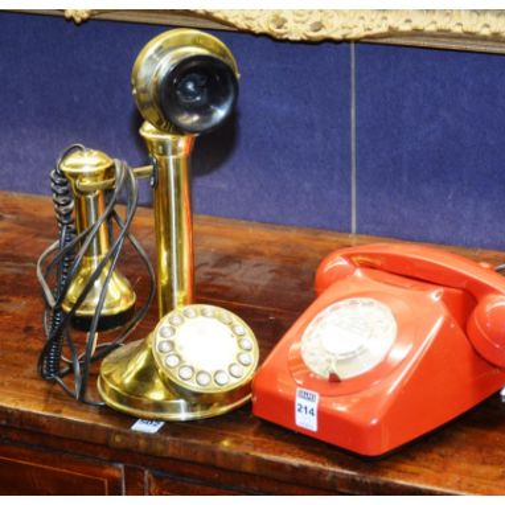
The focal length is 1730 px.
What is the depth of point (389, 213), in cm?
181.7
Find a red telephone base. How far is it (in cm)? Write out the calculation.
Pixel: (390, 385)
Endpoints: (255, 411), (469, 343)
Span in pixels = sqrt((469 - 255)^2 + (411 - 343)^2) = 225 px
Physical span ≈ 17.9 cm
Depth = focal length * physical span / span in pixels = 1730 * 17.9 / 225 = 137.6 cm
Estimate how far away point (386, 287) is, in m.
1.461
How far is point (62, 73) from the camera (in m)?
1.895
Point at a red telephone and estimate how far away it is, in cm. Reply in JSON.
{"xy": [401, 347], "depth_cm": 138.2}
